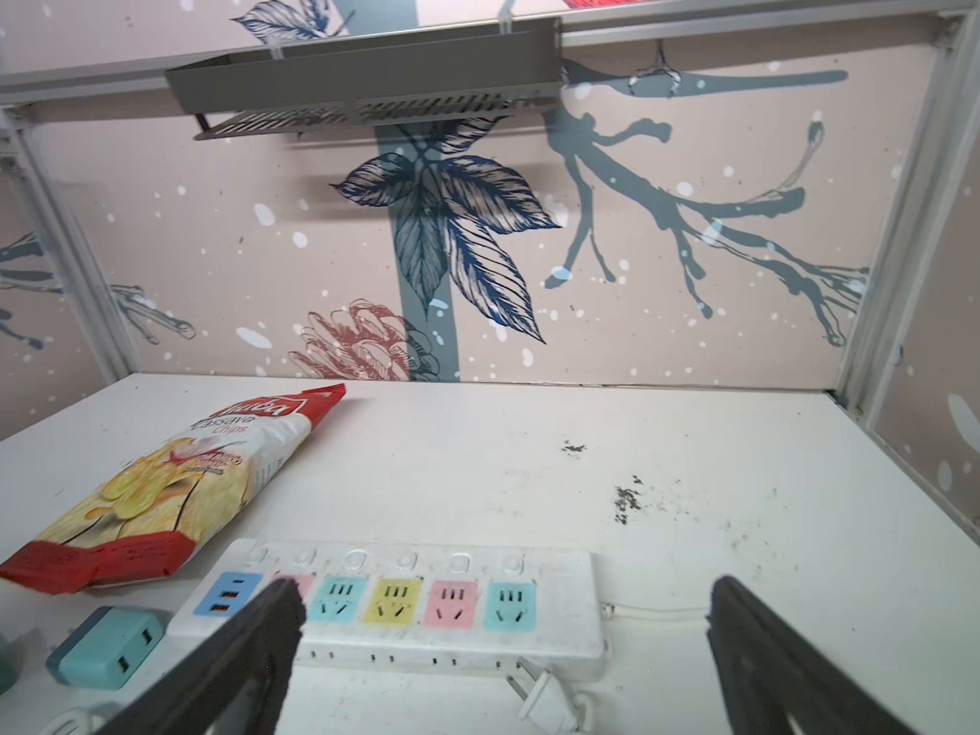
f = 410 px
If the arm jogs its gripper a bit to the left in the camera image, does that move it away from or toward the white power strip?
toward
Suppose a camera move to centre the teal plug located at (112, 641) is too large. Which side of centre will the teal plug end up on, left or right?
right
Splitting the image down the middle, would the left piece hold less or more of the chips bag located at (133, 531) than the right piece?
more
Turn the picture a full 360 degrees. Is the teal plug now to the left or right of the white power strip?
left
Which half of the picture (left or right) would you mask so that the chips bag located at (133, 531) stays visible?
right
